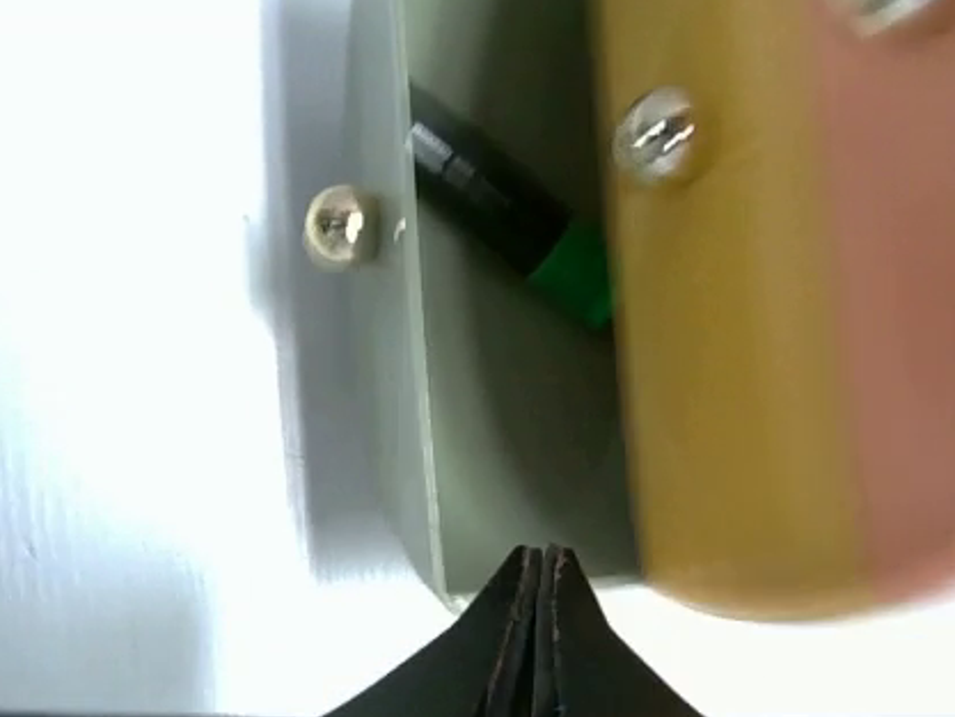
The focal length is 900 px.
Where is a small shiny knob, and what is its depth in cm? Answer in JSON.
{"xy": [653, 147], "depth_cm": 21.1}
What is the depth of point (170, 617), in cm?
27.9
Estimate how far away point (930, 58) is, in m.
0.154
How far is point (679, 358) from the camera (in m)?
0.226
